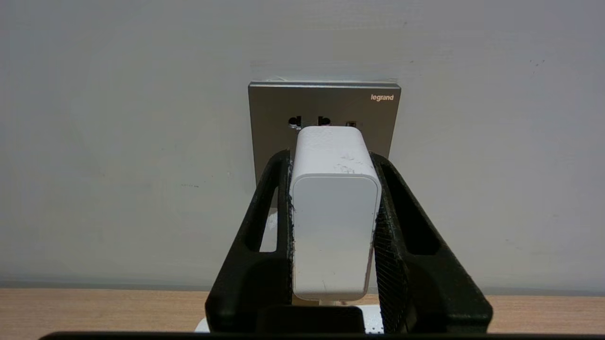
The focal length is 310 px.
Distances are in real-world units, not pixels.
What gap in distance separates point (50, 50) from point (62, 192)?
0.296 feet

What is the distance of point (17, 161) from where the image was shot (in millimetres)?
184

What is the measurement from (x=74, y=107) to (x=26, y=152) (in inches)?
1.86

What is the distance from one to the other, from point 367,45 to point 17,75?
0.604 ft

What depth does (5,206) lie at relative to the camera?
0.20 metres

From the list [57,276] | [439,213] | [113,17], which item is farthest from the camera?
[57,276]

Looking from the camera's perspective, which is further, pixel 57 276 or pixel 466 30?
pixel 57 276

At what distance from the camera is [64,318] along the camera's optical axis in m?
0.24

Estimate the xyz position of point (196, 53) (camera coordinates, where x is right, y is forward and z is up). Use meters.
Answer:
(-0.055, 0.157, 0.062)

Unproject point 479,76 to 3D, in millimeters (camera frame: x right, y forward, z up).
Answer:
(97, 168, 54)

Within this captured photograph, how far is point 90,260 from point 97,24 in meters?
0.17

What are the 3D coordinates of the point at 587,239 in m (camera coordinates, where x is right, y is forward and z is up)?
(0.215, 0.230, -0.050)

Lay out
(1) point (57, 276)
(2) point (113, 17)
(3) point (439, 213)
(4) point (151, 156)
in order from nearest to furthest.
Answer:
(2) point (113, 17) → (4) point (151, 156) → (3) point (439, 213) → (1) point (57, 276)

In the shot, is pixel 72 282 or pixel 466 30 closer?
pixel 466 30

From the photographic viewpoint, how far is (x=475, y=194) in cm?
20.5

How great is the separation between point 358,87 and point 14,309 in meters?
0.32

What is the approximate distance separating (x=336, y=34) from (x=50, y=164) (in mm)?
186

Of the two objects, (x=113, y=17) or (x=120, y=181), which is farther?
(x=120, y=181)

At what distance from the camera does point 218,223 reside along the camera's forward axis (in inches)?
8.38

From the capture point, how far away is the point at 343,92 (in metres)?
0.16

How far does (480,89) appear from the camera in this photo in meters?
0.17

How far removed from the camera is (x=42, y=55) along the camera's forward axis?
15.5 cm

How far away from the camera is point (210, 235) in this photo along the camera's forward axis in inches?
8.62
